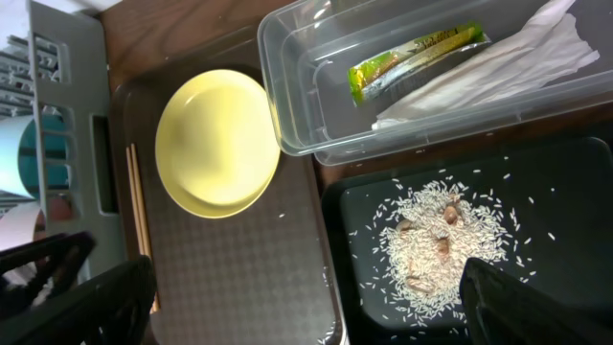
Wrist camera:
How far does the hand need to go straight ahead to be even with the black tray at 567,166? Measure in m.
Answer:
0.184 m
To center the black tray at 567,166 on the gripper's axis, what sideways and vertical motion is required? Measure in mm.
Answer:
Right by 236 mm / down by 40 mm
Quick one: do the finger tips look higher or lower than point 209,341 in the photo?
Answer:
Higher
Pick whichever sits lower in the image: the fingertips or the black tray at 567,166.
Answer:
The fingertips
